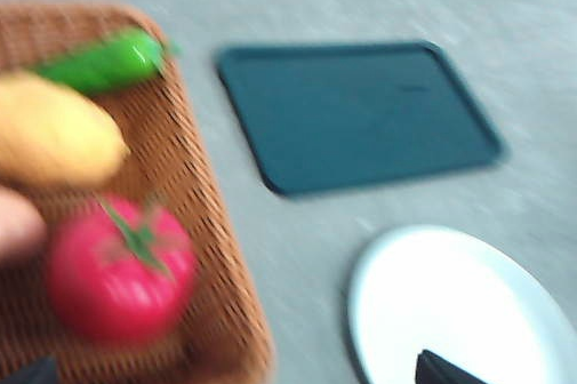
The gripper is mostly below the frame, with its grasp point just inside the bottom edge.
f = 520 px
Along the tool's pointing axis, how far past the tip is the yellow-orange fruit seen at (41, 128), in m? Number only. 0.208
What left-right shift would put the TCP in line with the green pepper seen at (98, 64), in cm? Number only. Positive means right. -9.6
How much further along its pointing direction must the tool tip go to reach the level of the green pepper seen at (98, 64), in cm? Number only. 26.8
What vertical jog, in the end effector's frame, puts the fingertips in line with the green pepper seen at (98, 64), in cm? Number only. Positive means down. -6.1
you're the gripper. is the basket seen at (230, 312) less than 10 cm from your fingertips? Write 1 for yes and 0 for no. 0
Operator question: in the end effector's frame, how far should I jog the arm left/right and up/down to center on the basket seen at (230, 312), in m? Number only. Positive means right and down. [-0.006, 0.071]
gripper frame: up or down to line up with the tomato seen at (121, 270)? down
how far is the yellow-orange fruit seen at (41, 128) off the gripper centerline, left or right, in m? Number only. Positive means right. -0.117
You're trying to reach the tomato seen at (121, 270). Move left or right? left
